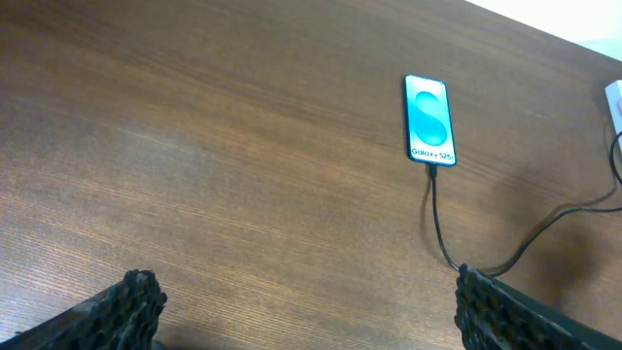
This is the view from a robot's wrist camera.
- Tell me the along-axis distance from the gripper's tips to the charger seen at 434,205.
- about 308 millimeters
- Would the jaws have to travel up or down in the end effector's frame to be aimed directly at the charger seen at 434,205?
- down
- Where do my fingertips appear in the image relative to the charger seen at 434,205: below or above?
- below
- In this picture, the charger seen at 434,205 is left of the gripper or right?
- right
